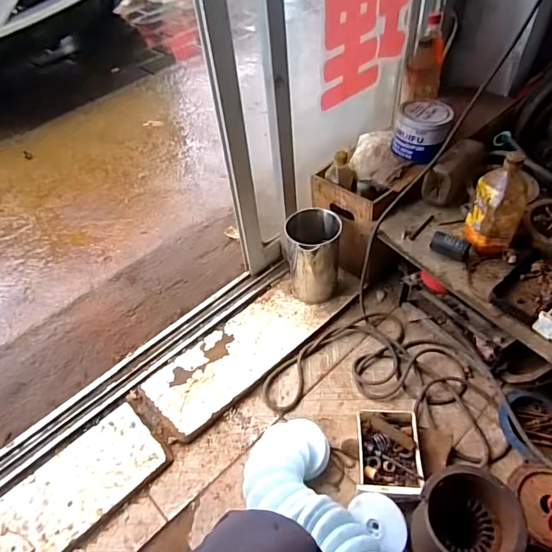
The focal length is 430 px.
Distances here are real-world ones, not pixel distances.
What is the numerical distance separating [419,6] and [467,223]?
63.0 cm

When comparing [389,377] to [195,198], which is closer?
[389,377]

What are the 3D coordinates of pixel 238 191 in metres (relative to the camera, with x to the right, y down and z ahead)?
(-0.088, -0.192, 1.043)

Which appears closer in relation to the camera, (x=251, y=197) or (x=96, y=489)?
(x=96, y=489)

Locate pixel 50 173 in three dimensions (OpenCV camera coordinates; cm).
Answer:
(-82.4, -36.5, 163.7)

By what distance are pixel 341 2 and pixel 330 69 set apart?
0.124 meters

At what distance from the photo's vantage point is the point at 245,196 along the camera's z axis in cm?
106.7

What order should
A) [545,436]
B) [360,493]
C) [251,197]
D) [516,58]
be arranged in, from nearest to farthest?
[360,493], [545,436], [251,197], [516,58]

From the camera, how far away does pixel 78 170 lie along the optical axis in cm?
162.6

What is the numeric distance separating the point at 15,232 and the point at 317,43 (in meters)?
1.098

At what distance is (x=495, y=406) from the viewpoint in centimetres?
93.1

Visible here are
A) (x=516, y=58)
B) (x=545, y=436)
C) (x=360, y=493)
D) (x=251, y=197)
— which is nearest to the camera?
(x=360, y=493)

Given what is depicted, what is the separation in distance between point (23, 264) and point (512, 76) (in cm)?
154.6

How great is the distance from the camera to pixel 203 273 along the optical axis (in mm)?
1257

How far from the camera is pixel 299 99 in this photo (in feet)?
3.384

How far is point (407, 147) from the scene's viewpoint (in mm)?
1111

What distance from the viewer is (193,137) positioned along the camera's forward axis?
169.0cm

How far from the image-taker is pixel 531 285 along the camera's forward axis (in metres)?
0.866

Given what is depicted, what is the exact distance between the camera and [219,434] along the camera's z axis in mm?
947

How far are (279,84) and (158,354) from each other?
2.234 feet

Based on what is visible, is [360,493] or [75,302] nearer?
[360,493]

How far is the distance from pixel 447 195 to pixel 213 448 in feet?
2.580

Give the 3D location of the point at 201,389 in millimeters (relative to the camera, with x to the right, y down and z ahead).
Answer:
(-179, 275, 1020)
